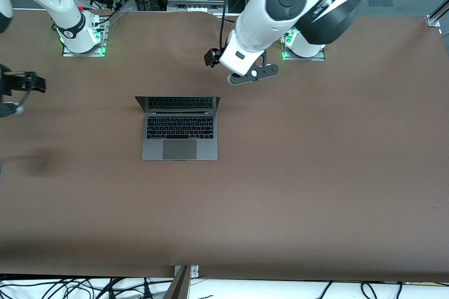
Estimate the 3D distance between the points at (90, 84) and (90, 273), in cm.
76.7
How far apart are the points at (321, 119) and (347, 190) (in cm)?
30.4
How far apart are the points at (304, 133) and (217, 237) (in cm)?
55.9
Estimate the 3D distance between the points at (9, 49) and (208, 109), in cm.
97.1
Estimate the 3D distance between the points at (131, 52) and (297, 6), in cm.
97.1
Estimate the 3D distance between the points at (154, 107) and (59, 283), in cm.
74.5
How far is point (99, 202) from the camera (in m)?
1.038
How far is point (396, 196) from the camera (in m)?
1.049
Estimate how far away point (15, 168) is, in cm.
108.0
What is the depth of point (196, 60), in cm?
122.8
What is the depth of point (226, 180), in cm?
106.6
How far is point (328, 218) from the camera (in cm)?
102.0
